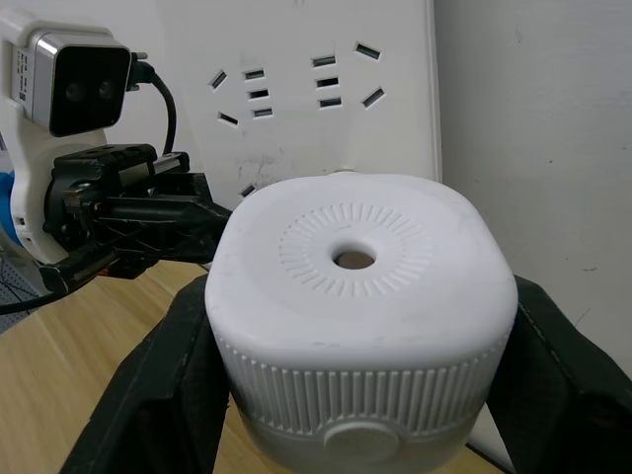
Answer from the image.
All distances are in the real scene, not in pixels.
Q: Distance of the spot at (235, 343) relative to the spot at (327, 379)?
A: Best guess: 0.015 m.
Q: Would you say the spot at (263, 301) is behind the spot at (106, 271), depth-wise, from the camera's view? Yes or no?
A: No
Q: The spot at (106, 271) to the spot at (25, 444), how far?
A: About 0.336 m.
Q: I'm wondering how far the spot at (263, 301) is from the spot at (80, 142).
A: Roughly 0.161 m in a straight line.
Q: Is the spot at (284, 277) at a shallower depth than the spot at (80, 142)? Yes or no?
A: Yes
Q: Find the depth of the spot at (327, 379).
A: Somewhere near 0.060 m.
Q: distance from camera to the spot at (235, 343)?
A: Roughly 0.061 m.
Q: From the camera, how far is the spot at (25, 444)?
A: The depth is 0.374 m.
